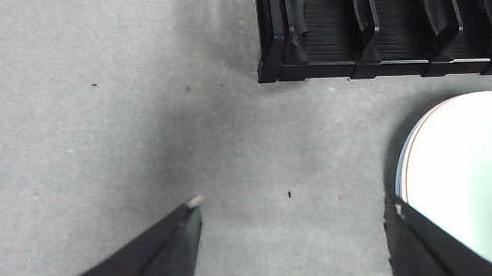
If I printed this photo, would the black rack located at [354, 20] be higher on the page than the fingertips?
yes
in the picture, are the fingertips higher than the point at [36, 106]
no
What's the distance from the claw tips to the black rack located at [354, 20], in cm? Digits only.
29.9
